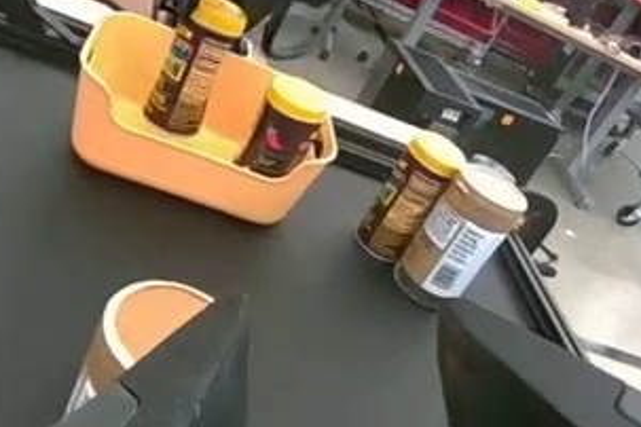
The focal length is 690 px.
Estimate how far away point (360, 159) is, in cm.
71.3
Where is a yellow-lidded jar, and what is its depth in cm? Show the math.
Position in the image: (295, 115)
Edges: (267, 174), (306, 80)
Span in pixels = √((306 − 267)² + (174 − 80)²) = 102 px
True span ≈ 8.1 cm
Distance = focal length × true span / span in pixels = 690 × 8.1 / 102 = 54.8 cm
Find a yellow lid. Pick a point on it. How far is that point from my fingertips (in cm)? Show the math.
Where the fingertips would meet: at (341, 320), depth ≈ 10.9 cm
Yellow lid: at (218, 13), depth ≈ 50.0 cm
Forward = object depth − fingertip depth = 50.0 − 10.9 = 39.1 cm
Right of the fingertips ≈ -5.2 cm
Down from the fingertips ≈ -15.8 cm
Total distance = √(forward² + right² + down²) = √(39.1² + (-5.2)² + (-15.8)²) = 42.5 cm
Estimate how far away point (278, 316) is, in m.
0.48
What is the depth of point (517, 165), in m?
2.64
